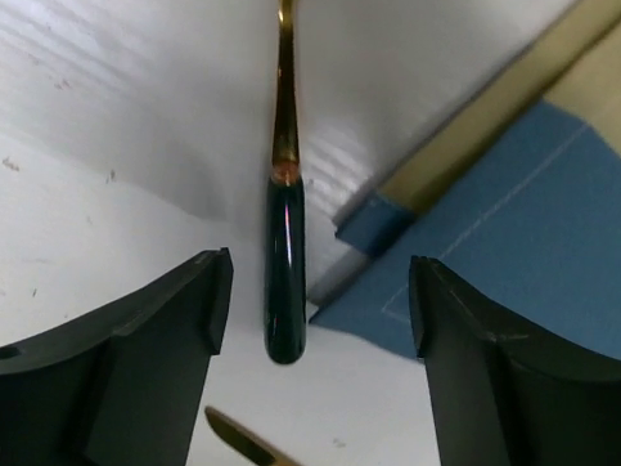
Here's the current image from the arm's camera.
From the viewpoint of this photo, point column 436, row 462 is 11 in away.
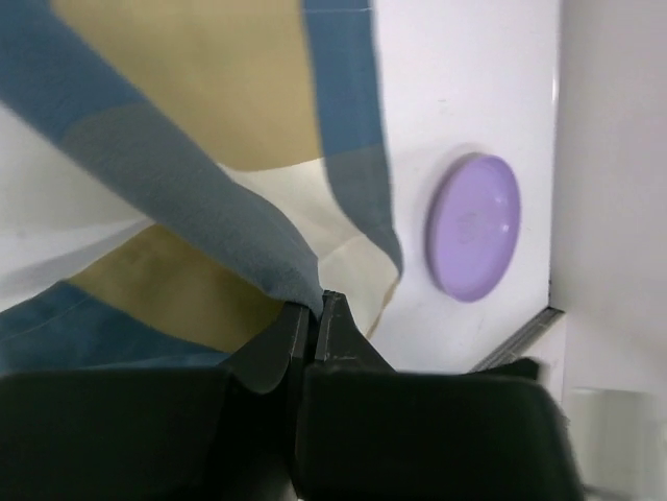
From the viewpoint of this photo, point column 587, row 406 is 6 in away.
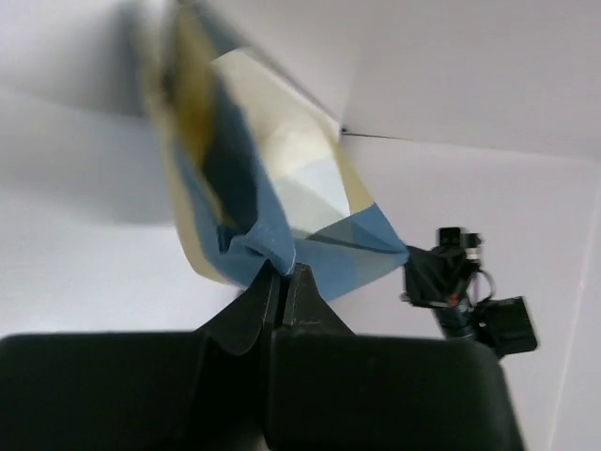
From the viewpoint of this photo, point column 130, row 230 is 17 in away.
